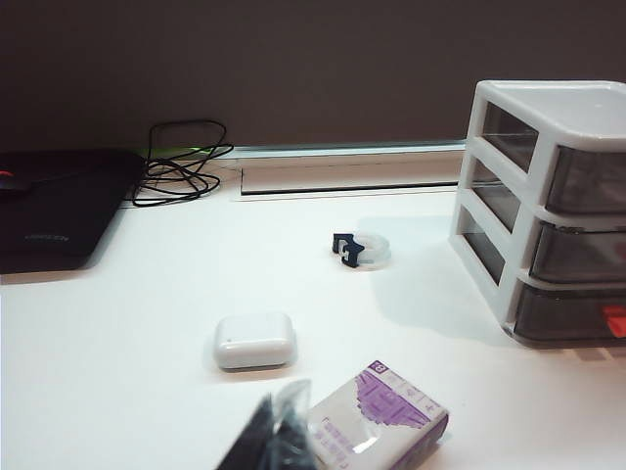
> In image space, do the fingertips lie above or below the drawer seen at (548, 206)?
Below.
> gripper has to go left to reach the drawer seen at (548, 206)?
Nope.
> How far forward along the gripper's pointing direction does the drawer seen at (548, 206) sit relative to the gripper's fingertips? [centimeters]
Approximately 19.3 cm.
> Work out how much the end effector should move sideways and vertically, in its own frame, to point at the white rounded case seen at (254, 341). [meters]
Left: 0.037 m and down: 0.128 m.
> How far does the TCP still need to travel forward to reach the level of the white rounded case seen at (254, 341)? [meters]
Approximately 0.163 m.
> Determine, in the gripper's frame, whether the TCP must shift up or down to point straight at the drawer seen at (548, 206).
Down.
